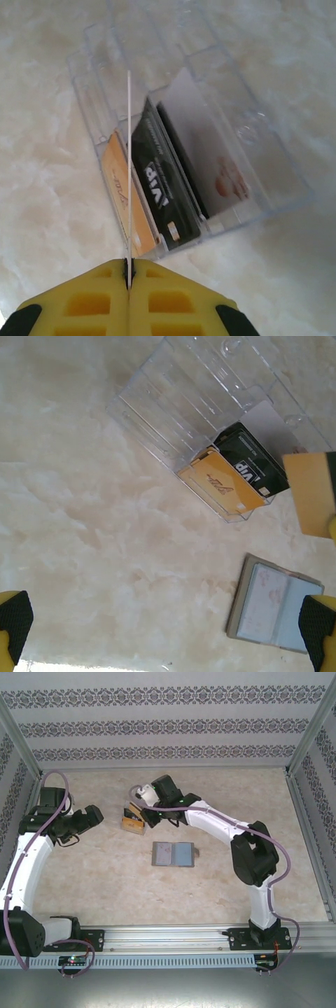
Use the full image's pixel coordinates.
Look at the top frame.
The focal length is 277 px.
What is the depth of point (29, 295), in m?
0.221
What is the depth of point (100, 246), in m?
0.227
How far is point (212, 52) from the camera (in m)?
0.275
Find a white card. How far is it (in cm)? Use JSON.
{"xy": [212, 158], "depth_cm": 15.3}
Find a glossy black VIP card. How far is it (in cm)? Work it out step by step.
Location: (162, 184)
Opposite edges: (138, 123), (187, 242)
Span in pixels = sqrt((187 - 138)**2 + (242 - 123)**2) = 129 px
True span ~ 8.7 cm
Distance from the camera = focal length * true span / span in pixels = 277 * 8.7 / 129 = 18.7 cm
